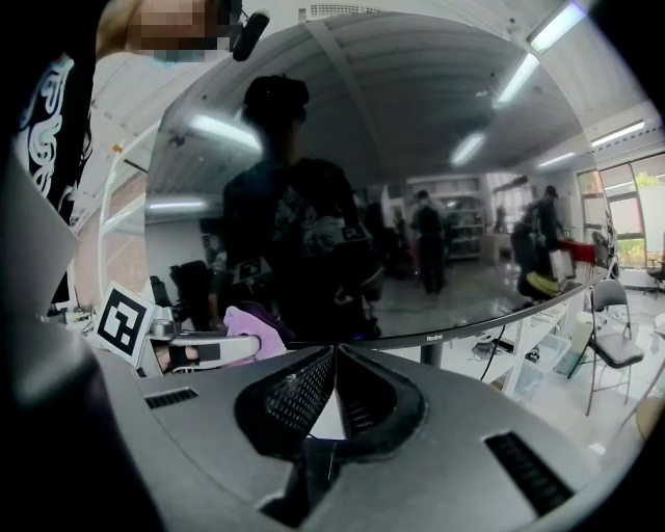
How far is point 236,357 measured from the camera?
0.482 ft

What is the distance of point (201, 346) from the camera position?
0.123 metres

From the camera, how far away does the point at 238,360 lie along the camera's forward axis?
0.150 m

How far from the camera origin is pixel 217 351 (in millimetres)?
133

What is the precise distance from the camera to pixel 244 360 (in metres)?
0.155

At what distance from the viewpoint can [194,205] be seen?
0.668 feet
